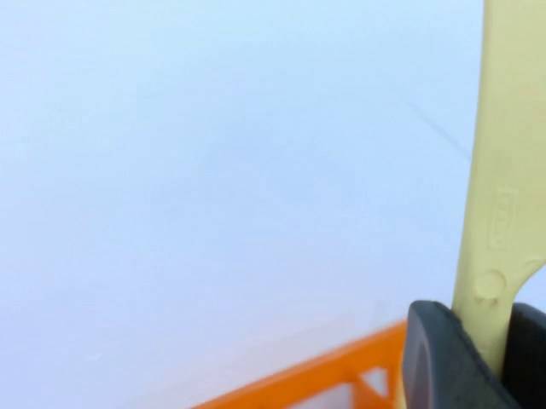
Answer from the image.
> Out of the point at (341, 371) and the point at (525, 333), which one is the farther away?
the point at (341, 371)
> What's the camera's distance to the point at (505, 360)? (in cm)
10.7cm
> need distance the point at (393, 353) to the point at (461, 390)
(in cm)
31.0cm
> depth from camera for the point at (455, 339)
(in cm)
9.3cm
